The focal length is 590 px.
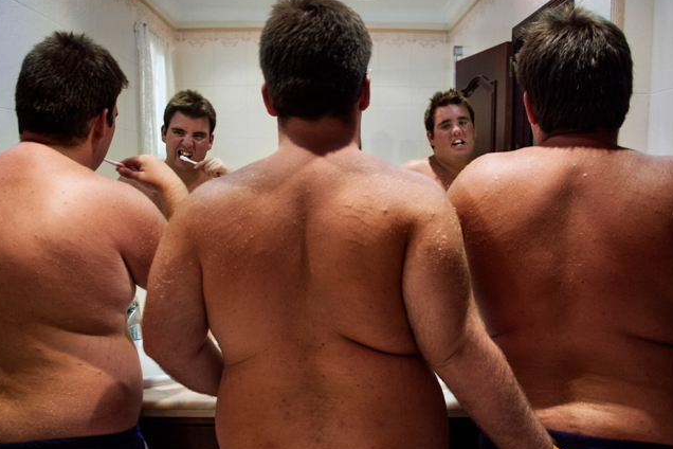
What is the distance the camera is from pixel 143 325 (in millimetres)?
793

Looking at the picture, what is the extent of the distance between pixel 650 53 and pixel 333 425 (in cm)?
139

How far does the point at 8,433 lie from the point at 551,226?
872mm

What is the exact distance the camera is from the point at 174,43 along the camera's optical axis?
10.0 feet

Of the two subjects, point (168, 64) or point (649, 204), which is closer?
point (649, 204)

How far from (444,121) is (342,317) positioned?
146 cm

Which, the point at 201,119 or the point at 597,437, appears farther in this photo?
the point at 201,119

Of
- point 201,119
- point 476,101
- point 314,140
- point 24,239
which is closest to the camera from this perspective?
point 314,140

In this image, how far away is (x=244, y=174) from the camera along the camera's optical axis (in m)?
0.74

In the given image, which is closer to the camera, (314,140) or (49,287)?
(314,140)

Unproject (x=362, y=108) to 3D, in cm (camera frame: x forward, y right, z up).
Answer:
(79, 3, 15)

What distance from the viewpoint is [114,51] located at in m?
2.61

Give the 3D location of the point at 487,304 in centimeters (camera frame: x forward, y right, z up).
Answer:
(87, 23, -12)

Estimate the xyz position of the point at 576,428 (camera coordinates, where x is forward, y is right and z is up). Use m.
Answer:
(0.81, 0.34, -0.29)

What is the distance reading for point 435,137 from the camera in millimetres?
2076

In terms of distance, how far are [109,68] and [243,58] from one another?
2.08m

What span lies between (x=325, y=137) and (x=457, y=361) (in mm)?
324

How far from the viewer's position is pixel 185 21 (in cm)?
300

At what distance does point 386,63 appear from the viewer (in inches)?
124

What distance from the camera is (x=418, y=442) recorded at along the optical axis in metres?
0.76

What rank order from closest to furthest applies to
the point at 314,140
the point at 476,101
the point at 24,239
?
the point at 314,140 < the point at 24,239 < the point at 476,101

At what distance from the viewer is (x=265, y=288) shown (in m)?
0.71

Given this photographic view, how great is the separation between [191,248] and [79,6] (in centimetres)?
186
